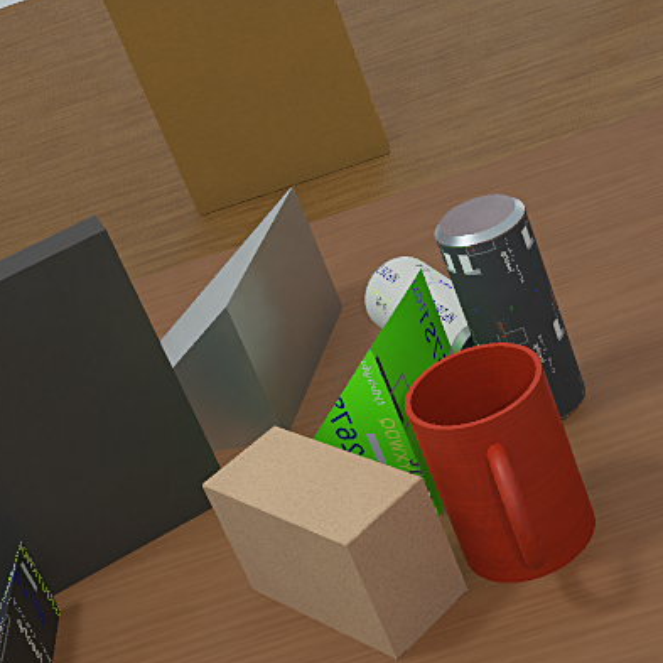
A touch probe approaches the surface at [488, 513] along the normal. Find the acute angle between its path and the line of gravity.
90°
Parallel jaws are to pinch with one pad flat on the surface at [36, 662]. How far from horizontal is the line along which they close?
0°
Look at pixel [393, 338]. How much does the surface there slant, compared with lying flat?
90°
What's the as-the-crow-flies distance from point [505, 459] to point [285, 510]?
0.120 m
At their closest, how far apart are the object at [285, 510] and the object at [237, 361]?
0.110 m
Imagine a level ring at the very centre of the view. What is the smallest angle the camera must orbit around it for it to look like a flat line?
27°
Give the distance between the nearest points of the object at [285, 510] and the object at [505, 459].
0.010 m
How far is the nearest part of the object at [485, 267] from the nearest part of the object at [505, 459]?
0.055 m
